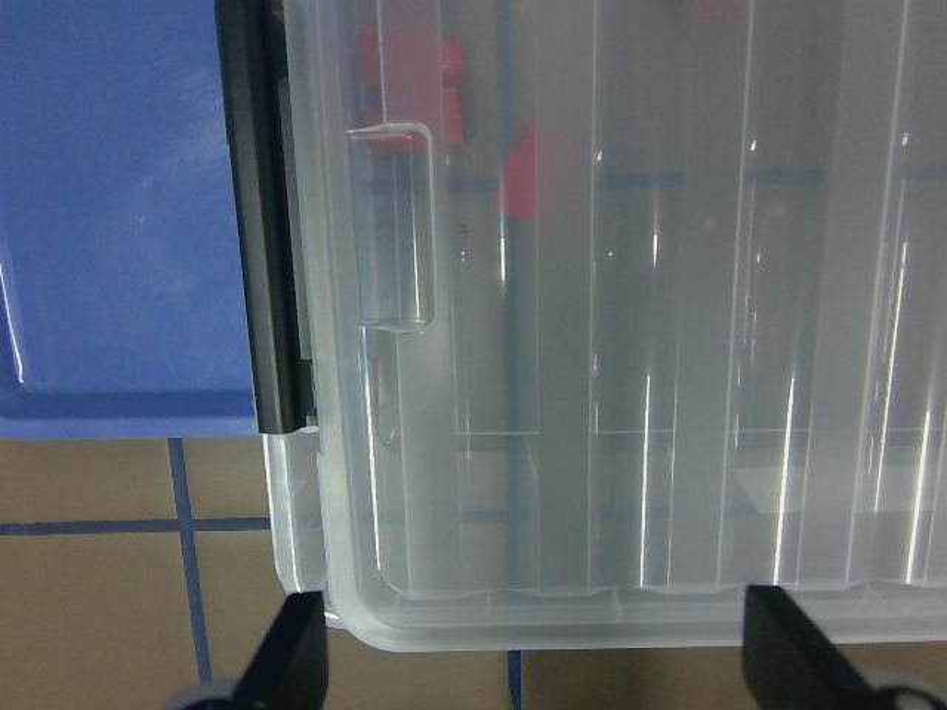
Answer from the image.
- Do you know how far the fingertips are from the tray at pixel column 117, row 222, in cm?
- 40.2cm
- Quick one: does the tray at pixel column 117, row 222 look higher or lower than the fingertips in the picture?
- higher
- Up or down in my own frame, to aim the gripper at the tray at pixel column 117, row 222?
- up
